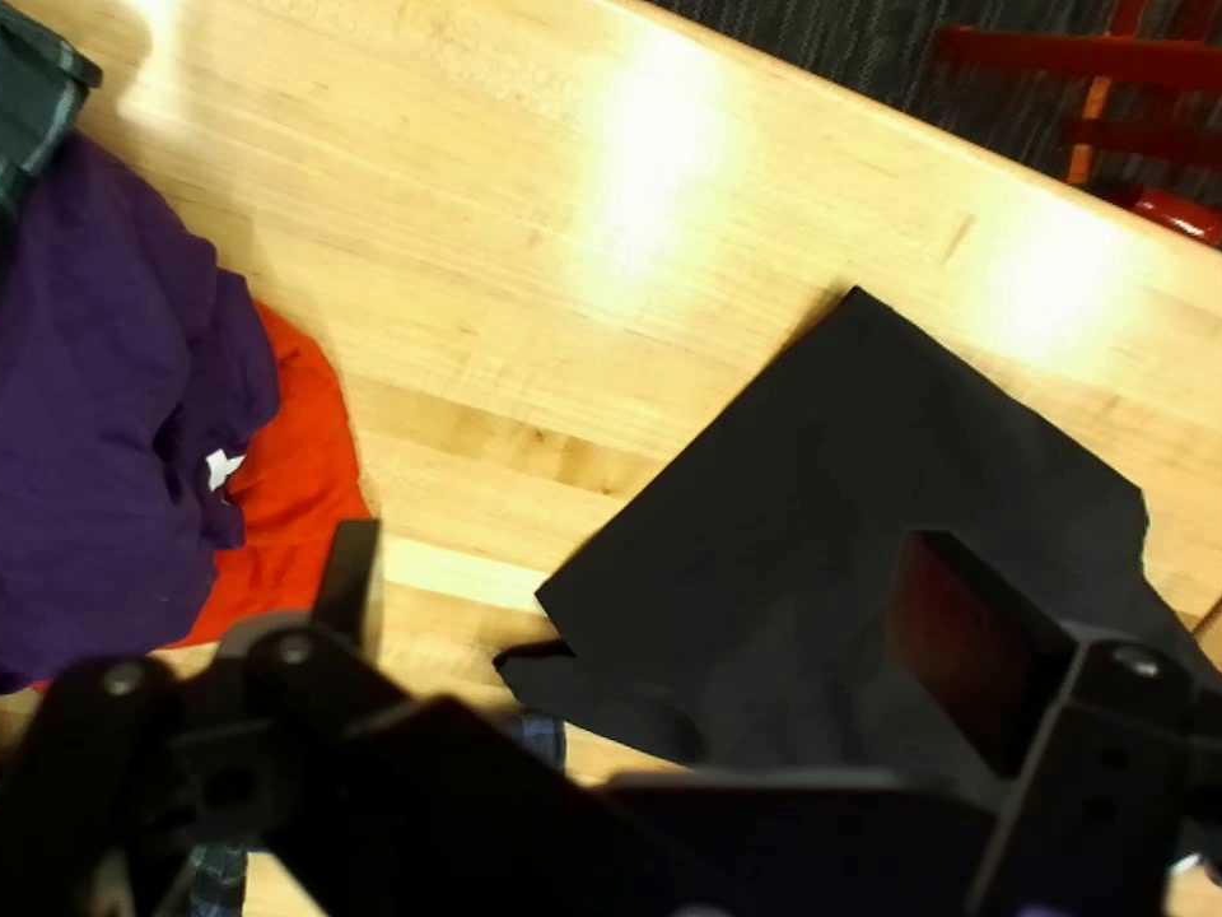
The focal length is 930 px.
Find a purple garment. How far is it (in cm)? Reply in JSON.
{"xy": [117, 361], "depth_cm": 31.0}
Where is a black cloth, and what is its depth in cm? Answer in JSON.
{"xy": [728, 666], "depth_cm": 49.1}
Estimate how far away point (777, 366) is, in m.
0.444
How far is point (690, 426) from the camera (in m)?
0.456
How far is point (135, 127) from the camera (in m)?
0.356
